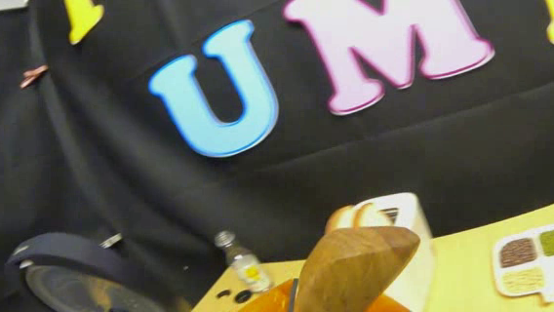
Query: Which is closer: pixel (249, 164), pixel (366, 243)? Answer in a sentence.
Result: The nearer one is pixel (366, 243).
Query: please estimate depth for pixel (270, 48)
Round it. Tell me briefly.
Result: Estimated at 0.64 metres.
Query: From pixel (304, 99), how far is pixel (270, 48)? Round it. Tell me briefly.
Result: About 0.15 metres, straight-line.
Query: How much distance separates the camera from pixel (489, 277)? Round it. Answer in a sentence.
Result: It's 0.41 metres away.
